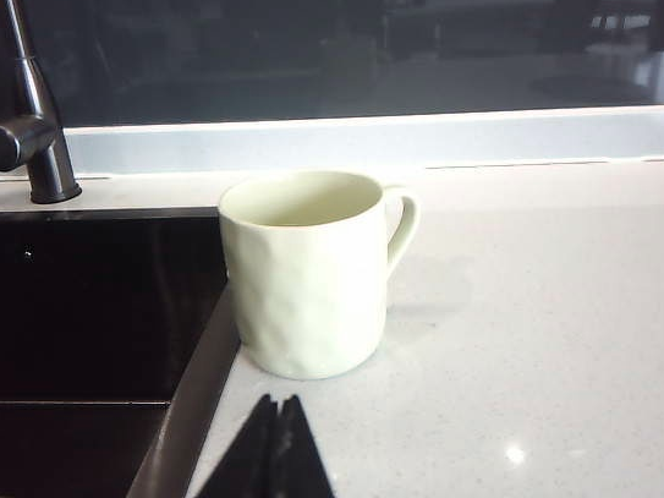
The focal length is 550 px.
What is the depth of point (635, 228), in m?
0.444
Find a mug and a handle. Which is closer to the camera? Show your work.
Mug: pixel (309, 253), depth ≈ 26.1 cm
Handle: pixel (399, 241), depth ≈ 34.6 cm
Compare the depths: 26.1 < 34.6
Closer to the camera: mug
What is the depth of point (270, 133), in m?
0.609
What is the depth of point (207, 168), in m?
0.627
